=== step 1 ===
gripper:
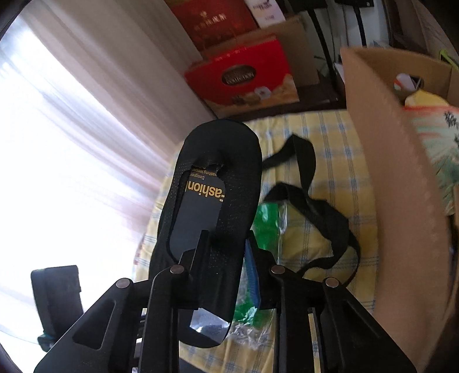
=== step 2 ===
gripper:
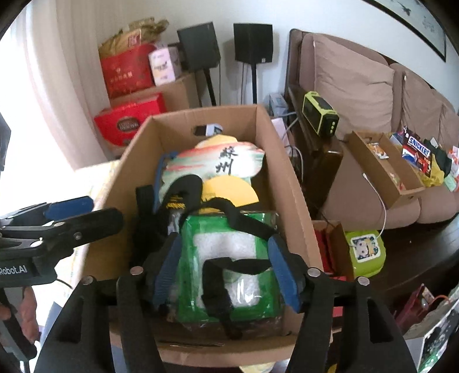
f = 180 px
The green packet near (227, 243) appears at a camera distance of 20.6 cm.
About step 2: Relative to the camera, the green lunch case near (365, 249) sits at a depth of 49.6 cm.
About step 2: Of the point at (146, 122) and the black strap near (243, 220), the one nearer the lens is the black strap near (243, 220).
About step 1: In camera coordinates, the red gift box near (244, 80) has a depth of 49.6 cm.
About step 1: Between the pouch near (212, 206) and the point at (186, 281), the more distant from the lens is the pouch near (212, 206).
